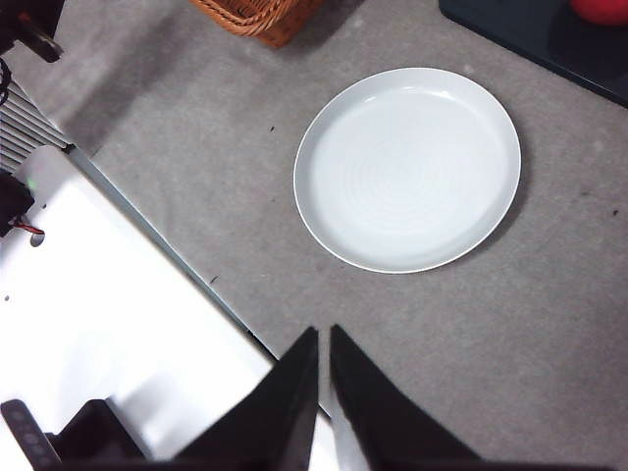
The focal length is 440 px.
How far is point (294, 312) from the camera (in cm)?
37.4
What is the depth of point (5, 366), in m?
0.444
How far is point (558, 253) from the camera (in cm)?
32.8
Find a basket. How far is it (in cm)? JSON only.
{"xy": [269, 20], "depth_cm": 39.5}
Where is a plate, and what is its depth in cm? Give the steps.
Location: (408, 162)
Edge pixels: (294, 170), (519, 170)
Size in pixels = 519 - 294 = 225 px
Real size ≈ 18.5 cm
Depth = focal length × real size / size in pixels = 440 × 18.5 / 225 = 36.2 cm
